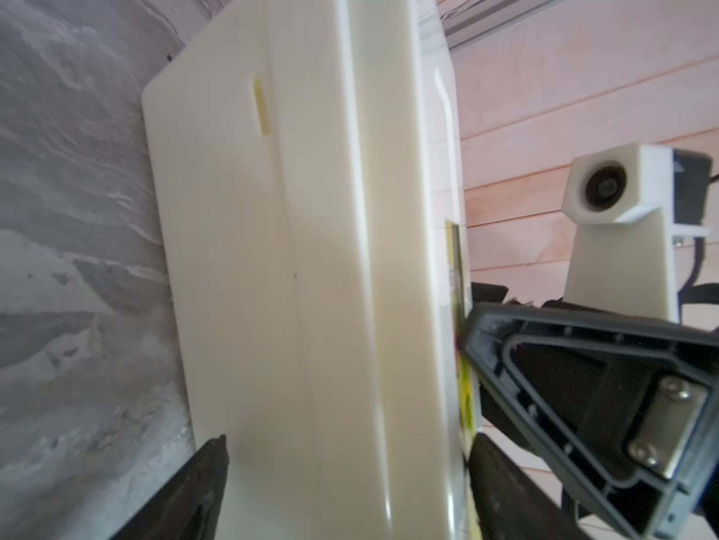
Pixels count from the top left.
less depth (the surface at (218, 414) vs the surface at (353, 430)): The surface at (353, 430).
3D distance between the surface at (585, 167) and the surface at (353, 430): 0.158 meters.
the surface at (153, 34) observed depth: 0.112 meters.
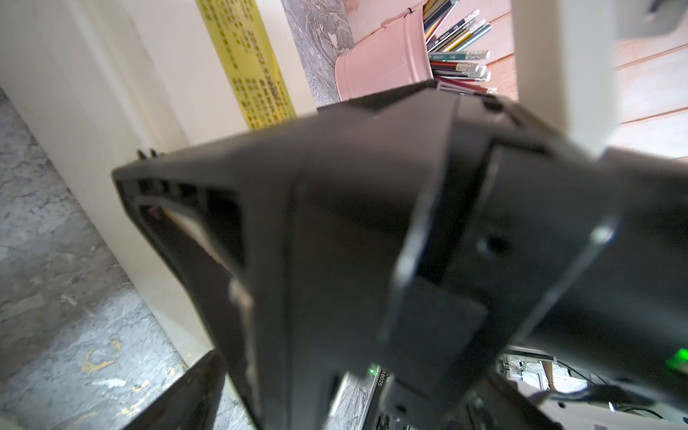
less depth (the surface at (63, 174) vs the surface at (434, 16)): The surface at (63, 174).
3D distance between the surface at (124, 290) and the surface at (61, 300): 0.021 meters.
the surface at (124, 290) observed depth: 0.121 meters.
